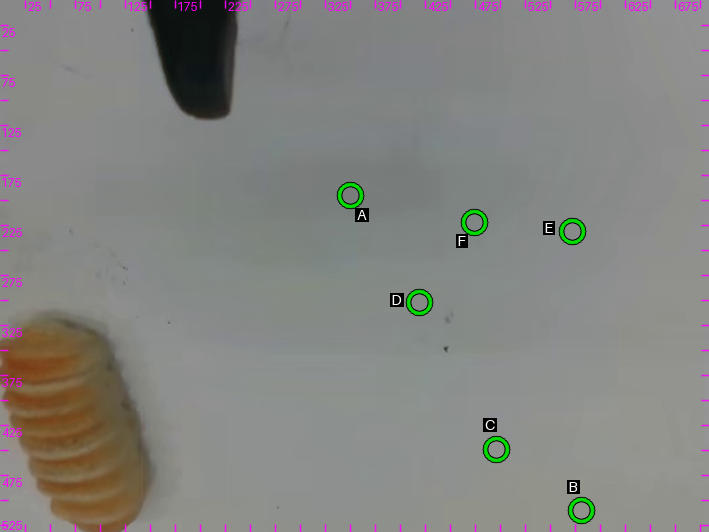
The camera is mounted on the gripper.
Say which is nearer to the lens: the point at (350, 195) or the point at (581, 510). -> The point at (350, 195)
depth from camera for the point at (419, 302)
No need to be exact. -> 18 inches
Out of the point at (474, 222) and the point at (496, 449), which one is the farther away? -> The point at (496, 449)
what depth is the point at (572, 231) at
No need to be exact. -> 17 inches
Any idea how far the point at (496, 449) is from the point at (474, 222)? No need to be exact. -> 6 inches
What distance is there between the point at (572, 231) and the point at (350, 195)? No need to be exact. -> 5 inches
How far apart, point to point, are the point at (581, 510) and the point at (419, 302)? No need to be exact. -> 8 inches
